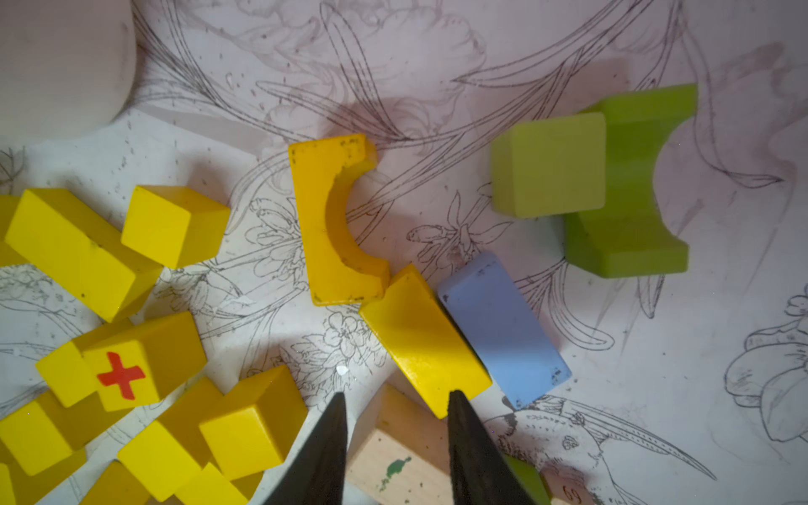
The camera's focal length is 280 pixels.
In a mirrored, selfie-style preview of this shot, which way from the blue block seen at <486, 306> is the yellow arch block seen at <349, 277>: left or right?
Right.
Suppose the blue block seen at <486, 306> and the yellow arch block seen at <349, 277> swapped spots. In the image, which side of the yellow arch block seen at <349, 277> would the blue block seen at <486, 306> then be on: right or left?
Left.
